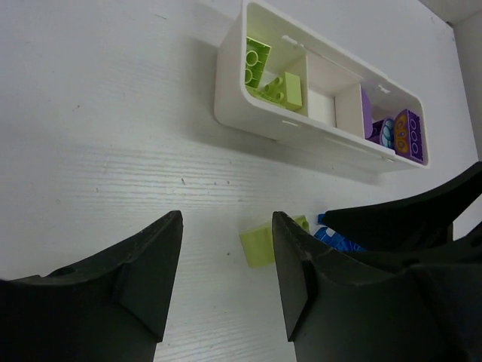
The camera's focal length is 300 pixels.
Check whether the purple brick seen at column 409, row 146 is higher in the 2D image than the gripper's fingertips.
yes

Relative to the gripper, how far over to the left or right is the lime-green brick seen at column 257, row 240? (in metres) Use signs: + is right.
0.019

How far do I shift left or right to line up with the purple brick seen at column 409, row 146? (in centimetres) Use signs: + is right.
20.5

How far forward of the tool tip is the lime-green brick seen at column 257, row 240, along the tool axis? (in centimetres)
4.0

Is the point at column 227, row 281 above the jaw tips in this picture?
no

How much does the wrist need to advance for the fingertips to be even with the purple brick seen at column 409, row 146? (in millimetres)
172

